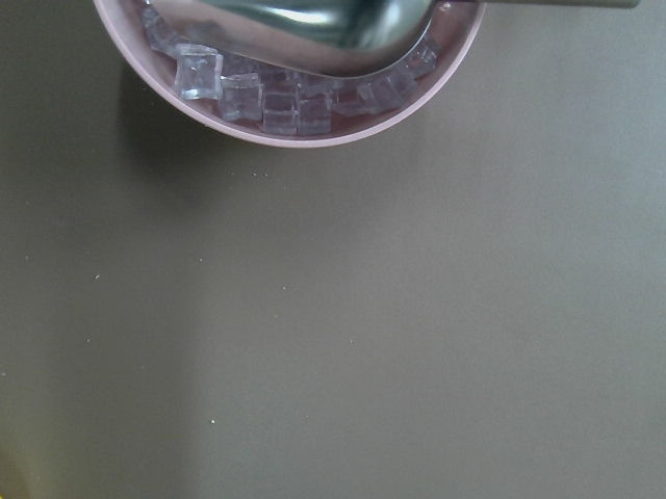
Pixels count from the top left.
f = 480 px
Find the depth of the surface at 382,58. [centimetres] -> around 24.4 centimetres
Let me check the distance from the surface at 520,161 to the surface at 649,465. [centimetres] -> around 26.4 centimetres
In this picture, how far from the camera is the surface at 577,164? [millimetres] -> around 360 millimetres
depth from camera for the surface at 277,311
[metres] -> around 0.338 metres
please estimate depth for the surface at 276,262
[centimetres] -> around 33.6 centimetres
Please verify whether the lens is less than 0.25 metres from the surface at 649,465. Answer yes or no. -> no
